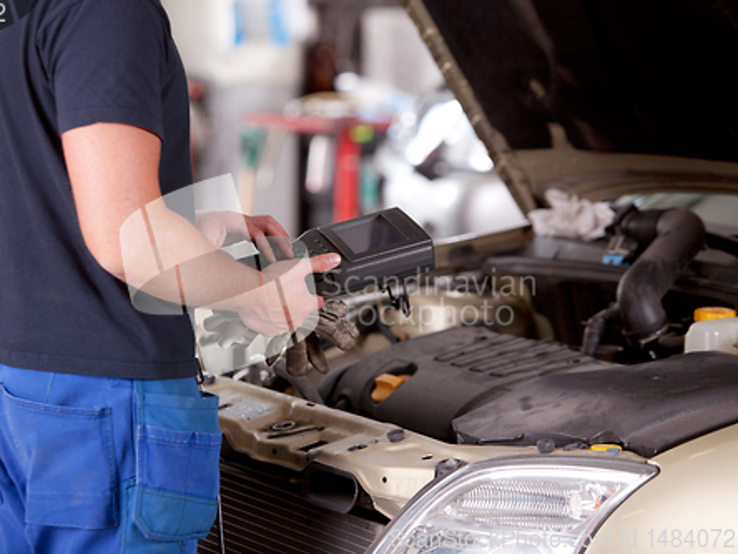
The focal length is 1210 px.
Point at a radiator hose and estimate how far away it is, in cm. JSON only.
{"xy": [649, 273], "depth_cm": 247.2}
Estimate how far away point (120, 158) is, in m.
1.584
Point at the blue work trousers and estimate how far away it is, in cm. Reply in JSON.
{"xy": [93, 463], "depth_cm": 169.2}
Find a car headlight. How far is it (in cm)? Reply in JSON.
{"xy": [514, 506], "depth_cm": 170.2}
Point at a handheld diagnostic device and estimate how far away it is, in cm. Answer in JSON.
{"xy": [369, 252], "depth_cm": 190.5}
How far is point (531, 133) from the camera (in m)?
2.903
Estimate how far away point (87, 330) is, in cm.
168.6
